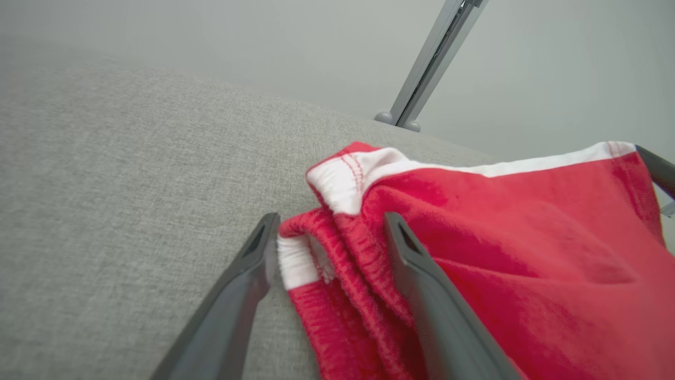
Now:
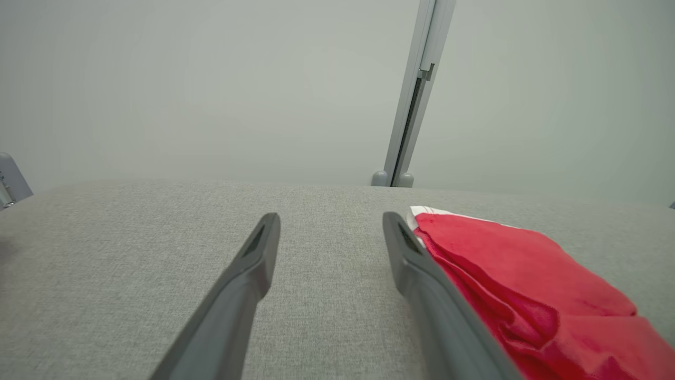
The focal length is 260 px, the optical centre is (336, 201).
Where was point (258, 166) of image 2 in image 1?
[238, 71]
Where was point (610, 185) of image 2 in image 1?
hidden
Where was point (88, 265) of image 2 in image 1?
out of view
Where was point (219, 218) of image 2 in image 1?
[165, 119]
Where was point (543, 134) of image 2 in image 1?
[568, 113]
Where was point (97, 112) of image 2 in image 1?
out of view
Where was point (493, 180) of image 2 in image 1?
[498, 152]
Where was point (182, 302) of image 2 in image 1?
[58, 268]
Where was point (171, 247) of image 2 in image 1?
[63, 153]
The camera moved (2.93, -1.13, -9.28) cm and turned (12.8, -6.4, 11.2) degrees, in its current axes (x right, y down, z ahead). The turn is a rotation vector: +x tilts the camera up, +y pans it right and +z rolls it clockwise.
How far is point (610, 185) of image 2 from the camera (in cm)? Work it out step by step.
In image 1: hidden, so can't triangulate
Depth ≈ 74.3 cm
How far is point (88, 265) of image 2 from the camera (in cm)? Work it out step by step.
In image 1: out of view, so can't triangulate
Depth ≈ 19.7 cm
